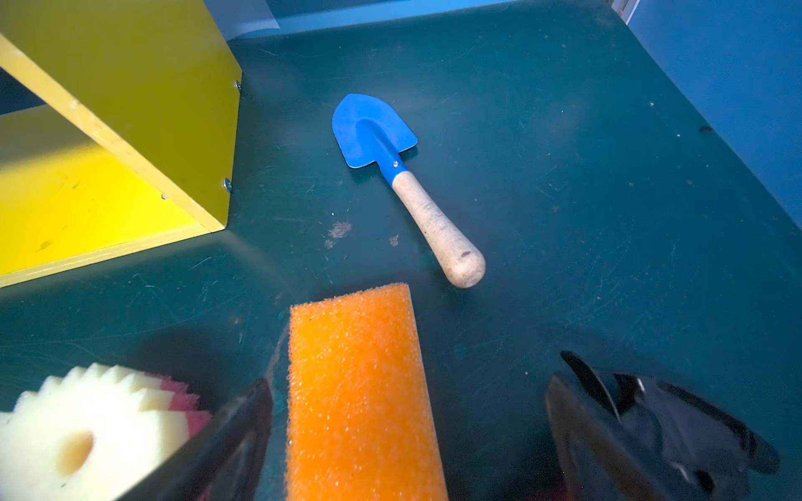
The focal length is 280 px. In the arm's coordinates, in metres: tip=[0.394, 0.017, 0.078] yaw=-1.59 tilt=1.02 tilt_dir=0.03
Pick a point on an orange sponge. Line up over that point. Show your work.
Orange sponge: pixel (363, 451)
Spot straight below the gripper: (408, 396)
Error right in the image ≈ -0.021 m
Error up in the image ≈ -0.020 m
Image right, in the arm's axes = (cos(yaw), sin(yaw)) = (cos(-1.59), sin(-1.59)) = (-0.019, -1.000)
Image up, in the arm's axes = (-sin(yaw), cos(yaw)) = (1.000, -0.019)
Move = error right × image right + error up × image up = -0.021 × (-0.019, -1.000) + (-0.020) × (1.000, -0.019) = (-0.020, 0.021) m
Goal = tip + move = (0.394, 0.017) + (-0.020, 0.021) = (0.374, 0.038) m
Length of the move = √((-0.020)² + 0.021²) = 0.029 m
Lined up already (within 0.02 m)? 0.029 ≥ 0.02, so no
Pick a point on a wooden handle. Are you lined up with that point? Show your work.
Wooden handle: pixel (460, 259)
Spot straight below the gripper: (408, 396)
Error right in the image ≈ 0.030 m
Error up in the image ≈ 0.059 m
Image right, in the arm's axes = (cos(yaw), sin(yaw)) = (cos(-1.59), sin(-1.59)) = (-0.019, -1.000)
Image up, in the arm's axes = (-sin(yaw), cos(yaw)) = (1.000, -0.019)
Move = error right × image right + error up × image up = 0.030 × (-0.019, -1.000) + 0.059 × (1.000, -0.019) = (0.058, -0.031) m
Goal = tip + move = (0.394, 0.017) + (0.058, -0.031) = (0.452, -0.014) m
Length of the move = √(0.058² + (-0.031)²) = 0.066 m
Lined up (within 0.02 m)? 0.066 ≥ 0.02, so no
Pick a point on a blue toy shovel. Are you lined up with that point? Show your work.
Blue toy shovel: pixel (371, 132)
Spot straight below the gripper: (408, 396)
Error right in the image ≈ -0.028 m
Error up in the image ≈ 0.181 m
Image right, in the arm's axes = (cos(yaw), sin(yaw)) = (cos(-1.59), sin(-1.59)) = (-0.019, -1.000)
Image up, in the arm's axes = (-sin(yaw), cos(yaw)) = (1.000, -0.019)
Move = error right × image right + error up × image up = -0.028 × (-0.019, -1.000) + 0.181 × (1.000, -0.019) = (0.182, 0.025) m
Goal = tip + move = (0.394, 0.017) + (0.182, 0.025) = (0.576, 0.042) m
Length of the move = √(0.182² + 0.025²) = 0.184 m
Lined up (within 0.02 m)? 0.184 ≥ 0.02, so no
